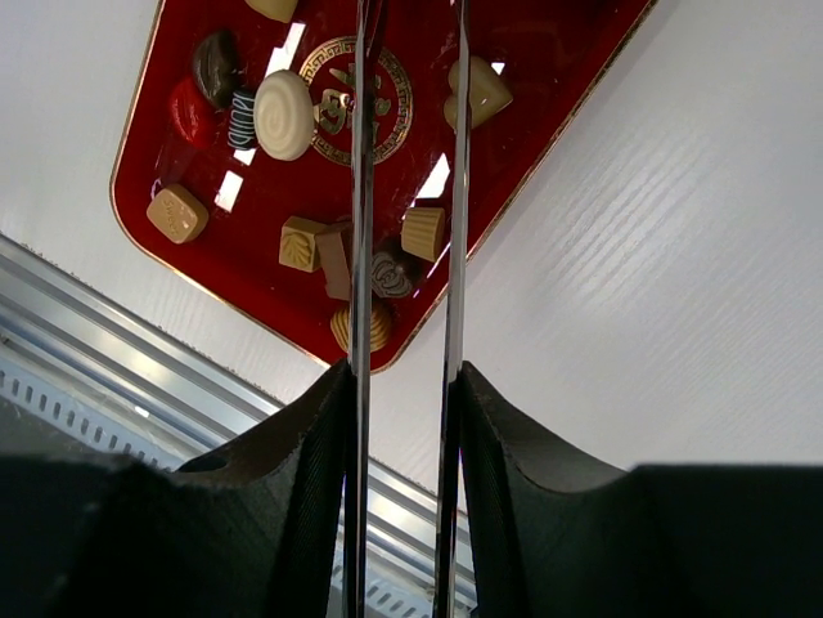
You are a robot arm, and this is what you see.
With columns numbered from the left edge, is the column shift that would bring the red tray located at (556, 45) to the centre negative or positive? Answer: Negative
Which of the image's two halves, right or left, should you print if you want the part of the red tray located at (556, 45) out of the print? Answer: Left
